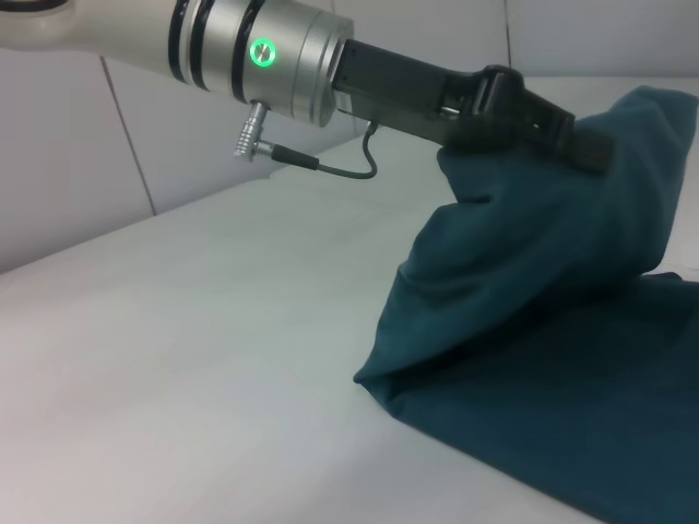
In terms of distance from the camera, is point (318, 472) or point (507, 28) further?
point (507, 28)

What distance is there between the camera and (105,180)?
3.067 feet

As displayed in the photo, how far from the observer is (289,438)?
1.447 feet

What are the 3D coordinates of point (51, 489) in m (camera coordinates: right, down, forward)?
(-0.202, 0.150, 0.445)

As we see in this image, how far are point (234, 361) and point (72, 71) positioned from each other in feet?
1.757

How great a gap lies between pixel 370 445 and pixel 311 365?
0.378 feet

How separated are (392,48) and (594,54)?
349 millimetres

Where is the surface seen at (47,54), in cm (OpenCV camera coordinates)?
(-39.1, -26.7, 84.7)

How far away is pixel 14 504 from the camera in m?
0.437

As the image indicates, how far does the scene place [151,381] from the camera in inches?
21.45

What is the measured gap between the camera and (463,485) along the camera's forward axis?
1.227ft

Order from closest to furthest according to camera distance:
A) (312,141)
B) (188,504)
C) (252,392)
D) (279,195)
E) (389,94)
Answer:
1. (389,94)
2. (188,504)
3. (252,392)
4. (279,195)
5. (312,141)

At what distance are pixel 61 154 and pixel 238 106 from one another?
0.264 metres

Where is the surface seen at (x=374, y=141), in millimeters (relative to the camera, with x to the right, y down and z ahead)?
(30, -208, 1111)

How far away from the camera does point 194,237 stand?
0.848m

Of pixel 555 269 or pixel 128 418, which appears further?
pixel 128 418

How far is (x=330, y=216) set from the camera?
2.696 feet

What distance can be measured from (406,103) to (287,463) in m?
0.233

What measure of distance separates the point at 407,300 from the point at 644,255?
0.567 ft

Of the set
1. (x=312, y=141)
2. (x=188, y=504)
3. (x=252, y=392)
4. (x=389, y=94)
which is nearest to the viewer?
(x=389, y=94)

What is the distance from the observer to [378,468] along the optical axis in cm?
39.8

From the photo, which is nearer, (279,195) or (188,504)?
(188,504)

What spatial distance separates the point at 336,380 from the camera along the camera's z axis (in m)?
0.493
